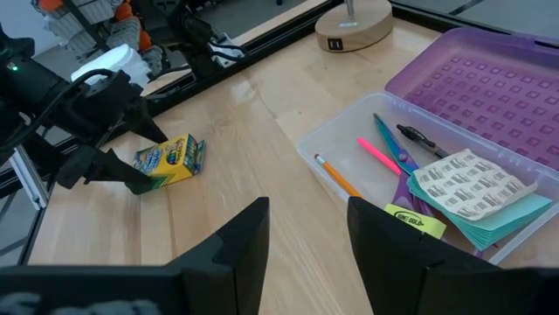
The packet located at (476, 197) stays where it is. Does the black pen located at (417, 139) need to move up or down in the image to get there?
Down

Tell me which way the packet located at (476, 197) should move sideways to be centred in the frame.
Left

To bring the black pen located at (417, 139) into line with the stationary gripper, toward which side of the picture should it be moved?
Left

